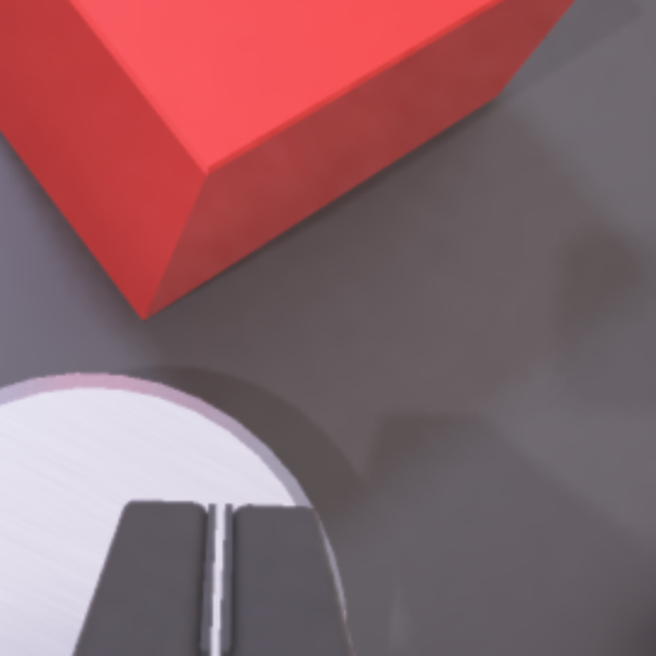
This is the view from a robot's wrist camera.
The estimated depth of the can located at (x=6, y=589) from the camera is 18 centimeters.
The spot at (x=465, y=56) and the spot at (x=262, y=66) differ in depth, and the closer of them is the spot at (x=262, y=66).
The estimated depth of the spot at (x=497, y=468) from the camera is 25 centimeters.
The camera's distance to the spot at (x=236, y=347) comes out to 24 centimeters.
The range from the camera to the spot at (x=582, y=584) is 25 centimeters.
